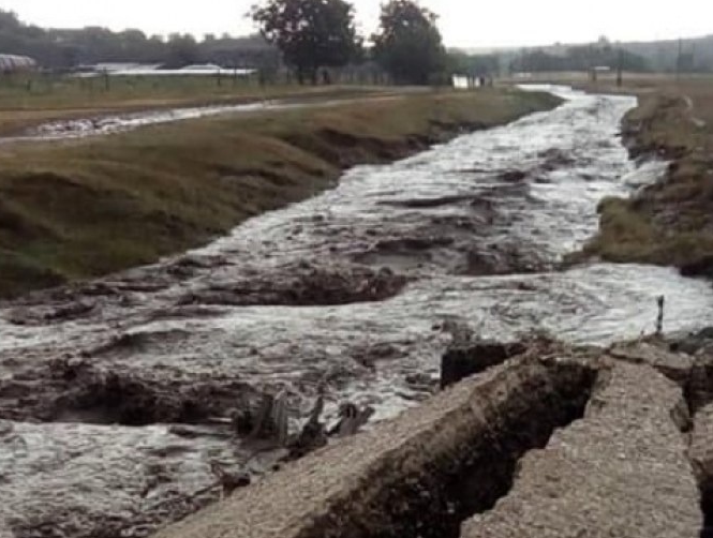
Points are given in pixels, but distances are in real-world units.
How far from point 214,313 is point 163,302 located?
1349 mm

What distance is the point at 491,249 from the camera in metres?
22.9

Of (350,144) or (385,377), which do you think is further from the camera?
(350,144)

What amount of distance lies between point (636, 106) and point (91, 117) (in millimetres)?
38115

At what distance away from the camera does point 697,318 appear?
609 inches

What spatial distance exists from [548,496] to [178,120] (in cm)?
3528

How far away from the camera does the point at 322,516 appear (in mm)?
6474

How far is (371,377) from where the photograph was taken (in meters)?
13.5

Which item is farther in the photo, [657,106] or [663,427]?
[657,106]

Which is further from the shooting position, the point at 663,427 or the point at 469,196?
the point at 469,196

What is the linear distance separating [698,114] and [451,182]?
23664mm

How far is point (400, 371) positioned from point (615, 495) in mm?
6932

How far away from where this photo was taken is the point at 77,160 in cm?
2697

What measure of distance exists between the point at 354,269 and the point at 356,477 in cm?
1371

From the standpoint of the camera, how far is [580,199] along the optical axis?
30.7m

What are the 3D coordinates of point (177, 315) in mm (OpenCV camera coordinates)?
(-2452, 640, 17133)

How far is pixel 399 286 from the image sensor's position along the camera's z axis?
63.1 feet

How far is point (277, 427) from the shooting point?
11294mm

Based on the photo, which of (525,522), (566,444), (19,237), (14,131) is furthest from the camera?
(14,131)

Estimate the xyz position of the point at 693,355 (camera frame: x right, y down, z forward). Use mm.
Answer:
(2818, 722, 10343)

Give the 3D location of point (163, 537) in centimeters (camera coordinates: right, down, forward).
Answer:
(-119, 166, 771)

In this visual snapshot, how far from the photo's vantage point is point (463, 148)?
47601 mm

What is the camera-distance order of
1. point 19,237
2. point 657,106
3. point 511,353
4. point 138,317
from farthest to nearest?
point 657,106, point 19,237, point 138,317, point 511,353
